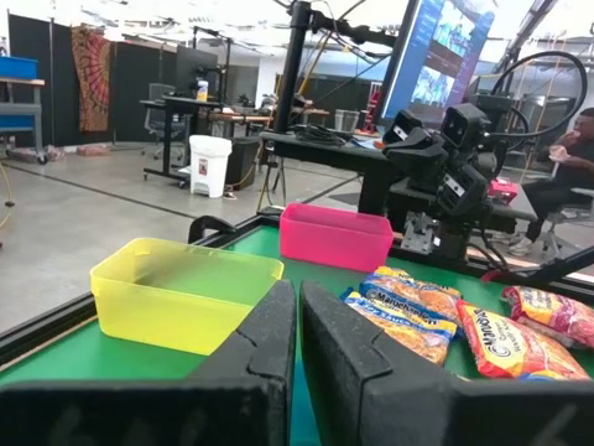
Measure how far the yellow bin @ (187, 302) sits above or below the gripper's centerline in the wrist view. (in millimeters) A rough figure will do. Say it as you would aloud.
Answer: Down by one hundred thirty-eight millimetres.
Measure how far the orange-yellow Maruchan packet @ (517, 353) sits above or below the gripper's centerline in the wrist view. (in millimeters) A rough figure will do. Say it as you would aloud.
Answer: Down by two hundred four millimetres.
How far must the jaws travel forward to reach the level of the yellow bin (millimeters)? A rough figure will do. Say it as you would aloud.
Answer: Two hundred twenty-nine millimetres.
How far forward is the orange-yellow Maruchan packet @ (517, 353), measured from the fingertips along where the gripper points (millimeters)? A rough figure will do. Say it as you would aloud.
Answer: Two hundred forty-one millimetres.
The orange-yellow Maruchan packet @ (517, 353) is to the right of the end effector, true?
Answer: Yes.
